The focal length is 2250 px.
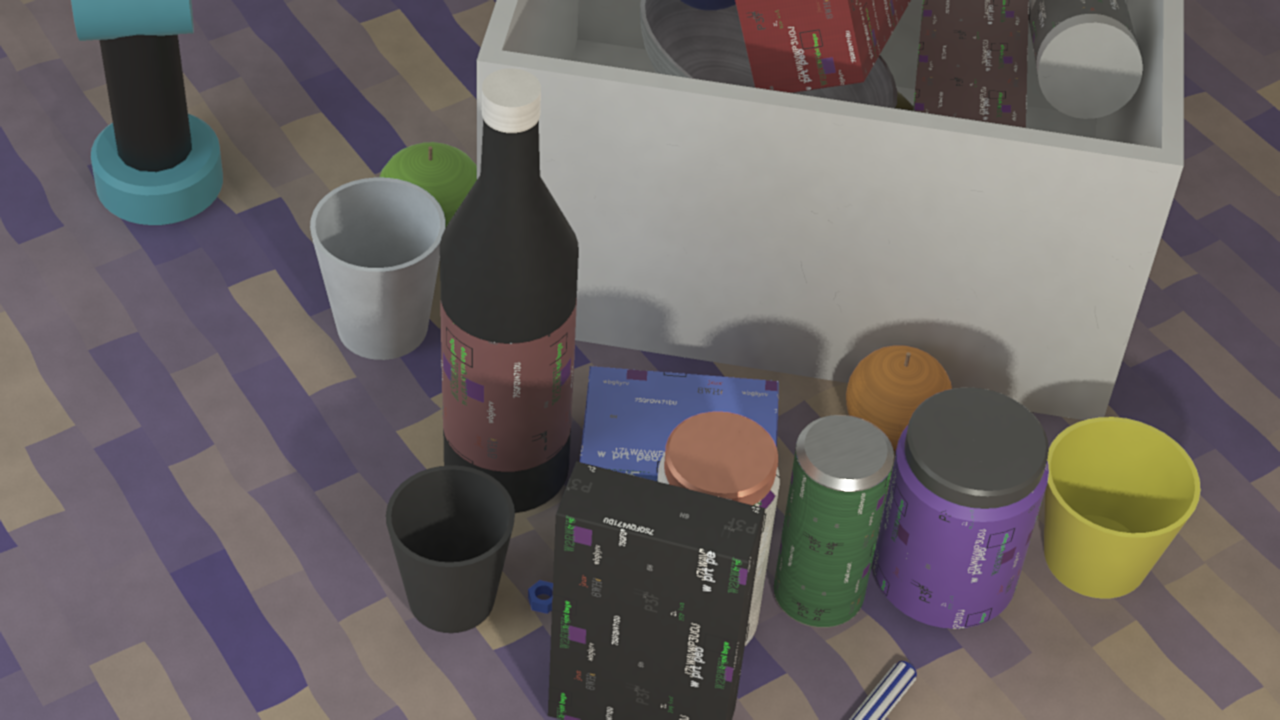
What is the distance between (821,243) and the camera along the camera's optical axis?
133.7cm

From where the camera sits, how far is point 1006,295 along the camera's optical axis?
134.4 cm

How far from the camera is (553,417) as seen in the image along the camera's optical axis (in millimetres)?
1291

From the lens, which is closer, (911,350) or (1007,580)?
(1007,580)

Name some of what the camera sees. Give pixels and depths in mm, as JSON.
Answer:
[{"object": "bottle", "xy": [509, 308], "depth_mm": 1207}, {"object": "nut", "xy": [540, 590], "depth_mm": 1297}]

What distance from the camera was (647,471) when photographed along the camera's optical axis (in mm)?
1305

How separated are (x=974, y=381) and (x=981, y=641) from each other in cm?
18.4

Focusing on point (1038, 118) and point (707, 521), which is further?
point (1038, 118)

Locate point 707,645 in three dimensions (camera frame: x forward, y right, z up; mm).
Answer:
(1155, 35, -147)

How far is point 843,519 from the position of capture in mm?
1215

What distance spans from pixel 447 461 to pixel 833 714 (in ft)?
0.899

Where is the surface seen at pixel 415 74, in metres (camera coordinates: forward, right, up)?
(1.599, -0.160, 0.203)

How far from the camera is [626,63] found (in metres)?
1.614

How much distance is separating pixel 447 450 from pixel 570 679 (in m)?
0.184

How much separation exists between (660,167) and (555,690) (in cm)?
31.1

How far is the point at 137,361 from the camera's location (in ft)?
4.606

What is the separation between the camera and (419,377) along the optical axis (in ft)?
4.617

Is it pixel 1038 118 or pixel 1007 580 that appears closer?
pixel 1007 580
